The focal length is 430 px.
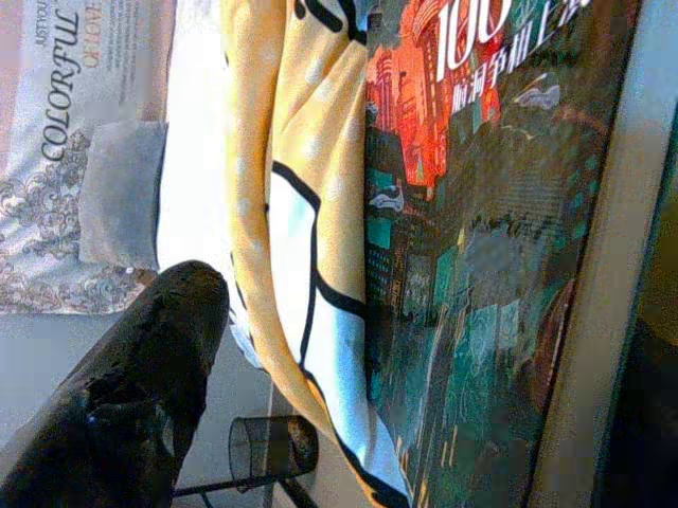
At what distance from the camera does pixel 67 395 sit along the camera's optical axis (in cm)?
6.3

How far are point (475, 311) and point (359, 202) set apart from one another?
9.7 cm

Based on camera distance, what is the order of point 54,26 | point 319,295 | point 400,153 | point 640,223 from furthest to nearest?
point 54,26 → point 319,295 → point 400,153 → point 640,223

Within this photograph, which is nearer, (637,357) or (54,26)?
(637,357)

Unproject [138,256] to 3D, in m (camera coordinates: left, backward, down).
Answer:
(0.497, -1.069, 0.015)

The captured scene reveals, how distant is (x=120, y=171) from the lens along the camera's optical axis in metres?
1.036

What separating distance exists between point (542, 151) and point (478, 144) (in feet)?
0.078

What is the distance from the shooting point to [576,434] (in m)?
0.064

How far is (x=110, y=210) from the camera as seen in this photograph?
1038 mm

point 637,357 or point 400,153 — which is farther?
point 400,153

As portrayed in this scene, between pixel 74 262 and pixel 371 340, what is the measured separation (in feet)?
3.991

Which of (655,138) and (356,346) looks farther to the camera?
(356,346)

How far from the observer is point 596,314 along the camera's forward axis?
0.206ft

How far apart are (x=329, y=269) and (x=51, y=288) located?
1234 mm

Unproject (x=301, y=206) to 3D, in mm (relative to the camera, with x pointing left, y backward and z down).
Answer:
(16, -193, -20)

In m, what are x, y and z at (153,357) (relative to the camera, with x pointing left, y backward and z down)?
(0.030, -0.071, 0.017)

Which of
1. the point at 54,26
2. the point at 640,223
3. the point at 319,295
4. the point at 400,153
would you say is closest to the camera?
the point at 640,223

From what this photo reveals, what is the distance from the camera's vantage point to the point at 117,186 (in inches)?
40.78

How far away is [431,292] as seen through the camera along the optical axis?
12.1 cm

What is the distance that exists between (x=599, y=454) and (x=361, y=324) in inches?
4.85

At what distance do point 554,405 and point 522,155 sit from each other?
42 mm

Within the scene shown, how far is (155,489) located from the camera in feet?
0.219

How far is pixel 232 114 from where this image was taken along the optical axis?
228 mm
